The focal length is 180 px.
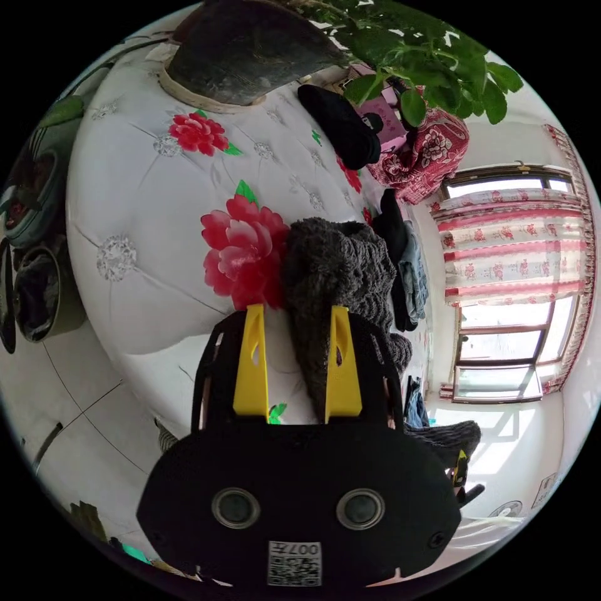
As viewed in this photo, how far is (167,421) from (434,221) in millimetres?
1922

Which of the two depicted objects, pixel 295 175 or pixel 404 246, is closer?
pixel 295 175

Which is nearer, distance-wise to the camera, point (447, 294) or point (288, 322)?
point (288, 322)

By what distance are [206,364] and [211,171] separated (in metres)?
0.176

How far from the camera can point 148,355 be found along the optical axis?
0.303 feet

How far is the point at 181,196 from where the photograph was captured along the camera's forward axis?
4.39 inches

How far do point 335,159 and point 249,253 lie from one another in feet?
1.174

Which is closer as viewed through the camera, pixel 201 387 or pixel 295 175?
pixel 201 387

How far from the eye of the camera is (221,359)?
0.257 feet

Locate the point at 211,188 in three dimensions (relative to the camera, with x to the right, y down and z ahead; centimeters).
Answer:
(-8.6, -11.0, 13.3)

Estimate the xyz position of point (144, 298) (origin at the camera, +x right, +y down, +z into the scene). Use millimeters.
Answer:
(-111, -5, 94)

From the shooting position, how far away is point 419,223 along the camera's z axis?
52.62 inches

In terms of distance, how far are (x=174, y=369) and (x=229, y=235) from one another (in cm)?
12.3

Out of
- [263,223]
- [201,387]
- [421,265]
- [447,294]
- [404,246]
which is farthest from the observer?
[447,294]

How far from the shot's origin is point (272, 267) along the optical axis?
18.6 centimetres

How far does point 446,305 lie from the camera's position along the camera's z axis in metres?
1.520

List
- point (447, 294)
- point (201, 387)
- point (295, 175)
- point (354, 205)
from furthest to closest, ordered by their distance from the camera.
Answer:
1. point (447, 294)
2. point (354, 205)
3. point (295, 175)
4. point (201, 387)

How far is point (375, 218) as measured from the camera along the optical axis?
44.2cm

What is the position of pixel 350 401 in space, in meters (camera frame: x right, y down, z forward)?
(0.020, 0.039, 0.064)

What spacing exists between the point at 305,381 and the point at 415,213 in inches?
70.80

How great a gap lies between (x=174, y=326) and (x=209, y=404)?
7.8 centimetres

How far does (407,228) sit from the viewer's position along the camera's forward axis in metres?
0.513

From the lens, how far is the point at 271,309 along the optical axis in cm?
18.1
